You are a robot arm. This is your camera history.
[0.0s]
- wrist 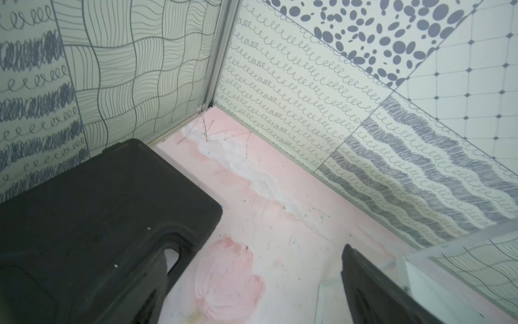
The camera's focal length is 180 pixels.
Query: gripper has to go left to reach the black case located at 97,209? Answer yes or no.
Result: Yes
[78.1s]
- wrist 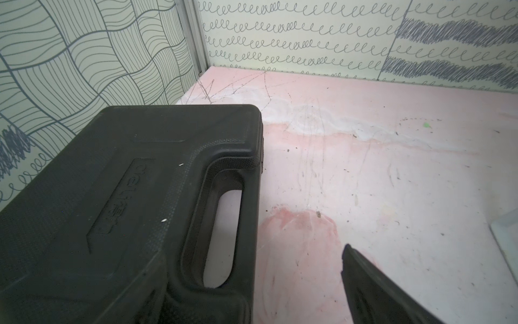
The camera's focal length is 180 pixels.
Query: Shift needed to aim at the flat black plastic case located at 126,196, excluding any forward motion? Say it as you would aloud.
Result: Nine centimetres left; one centimetre up
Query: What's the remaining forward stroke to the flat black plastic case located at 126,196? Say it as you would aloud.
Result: Four centimetres
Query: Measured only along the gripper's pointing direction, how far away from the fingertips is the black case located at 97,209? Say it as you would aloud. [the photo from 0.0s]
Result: Ten centimetres
